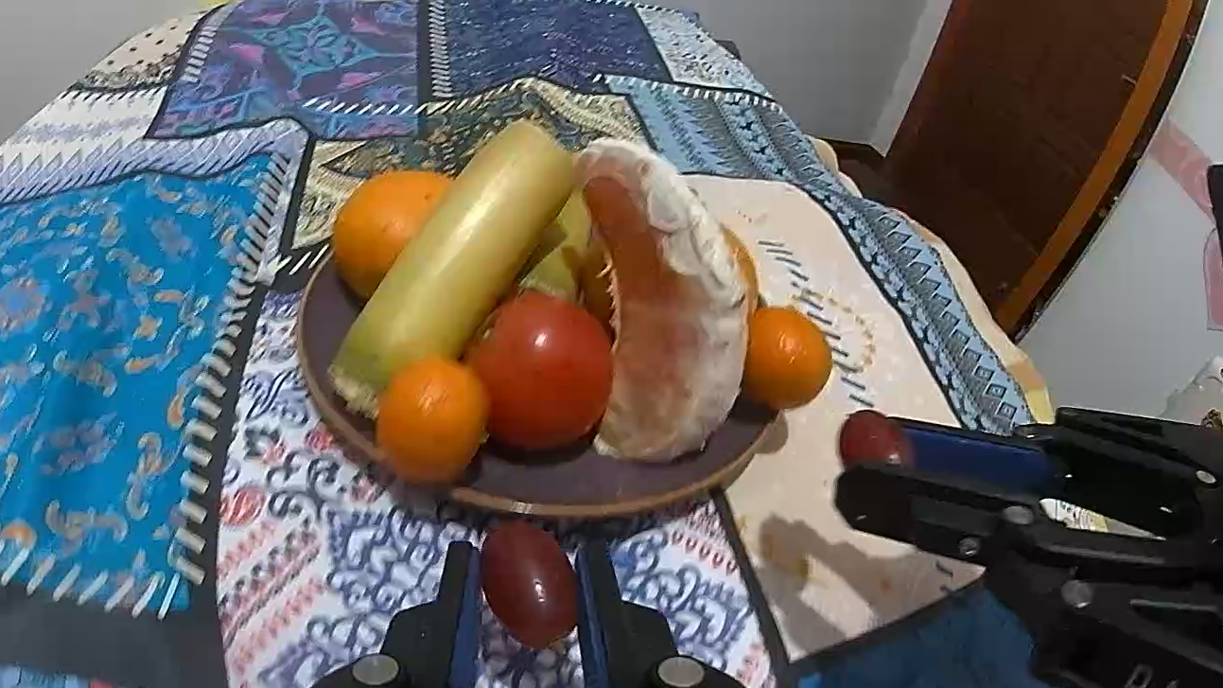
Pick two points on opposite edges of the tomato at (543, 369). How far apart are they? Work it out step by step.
True span: about 4.9 cm
Opposite edges: (520, 293), (566, 444)
Span in pixels = sqrt((566 - 520)^2 + (444 - 293)^2) = 158 px
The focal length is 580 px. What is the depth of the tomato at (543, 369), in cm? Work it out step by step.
Depth = focal length * true span / span in pixels = 580 * 4.9 / 158 = 18.0 cm
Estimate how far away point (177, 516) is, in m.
0.166
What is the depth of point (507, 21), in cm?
45.3
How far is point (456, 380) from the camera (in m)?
0.153
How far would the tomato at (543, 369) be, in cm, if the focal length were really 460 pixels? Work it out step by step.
Depth = focal length * true span / span in pixels = 460 * 4.9 / 158 = 14.3 cm
